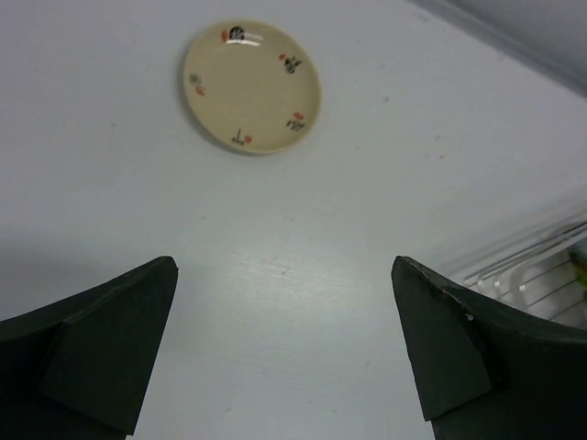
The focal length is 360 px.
1. Tell me the sideways distance I'd have to cover to line up with the cream plate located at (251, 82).
A) 42 millimeters to the left
B) 42 millimeters to the right
A) 42 millimeters to the left
2. How far forward must the end effector still travel before its fingertips draw even with the cream plate?
A) 287 millimeters
B) 151 millimeters
A) 287 millimeters
